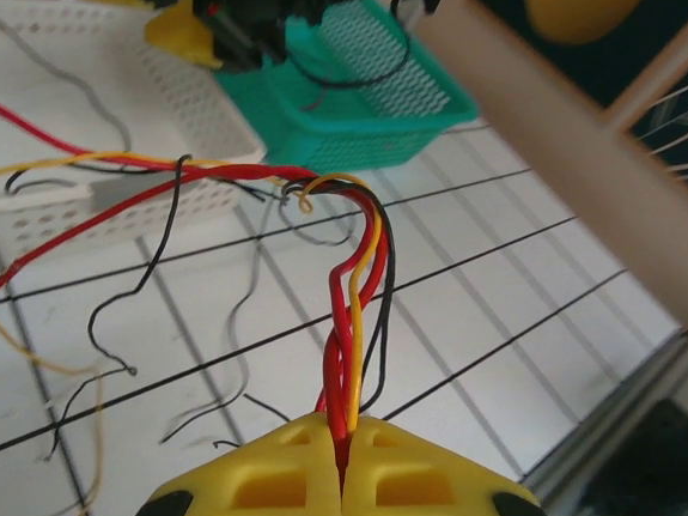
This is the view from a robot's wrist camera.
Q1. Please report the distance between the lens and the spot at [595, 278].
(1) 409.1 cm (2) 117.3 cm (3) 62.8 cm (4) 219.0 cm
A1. (3)

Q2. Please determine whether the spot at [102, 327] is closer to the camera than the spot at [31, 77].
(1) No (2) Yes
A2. (2)

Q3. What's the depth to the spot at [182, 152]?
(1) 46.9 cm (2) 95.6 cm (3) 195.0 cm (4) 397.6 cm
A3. (1)

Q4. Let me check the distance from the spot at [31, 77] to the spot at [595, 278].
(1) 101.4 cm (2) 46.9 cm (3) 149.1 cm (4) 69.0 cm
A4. (4)

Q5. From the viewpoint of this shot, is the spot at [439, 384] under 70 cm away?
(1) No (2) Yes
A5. (2)

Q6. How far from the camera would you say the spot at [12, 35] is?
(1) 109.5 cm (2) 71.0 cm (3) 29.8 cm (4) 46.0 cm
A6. (4)

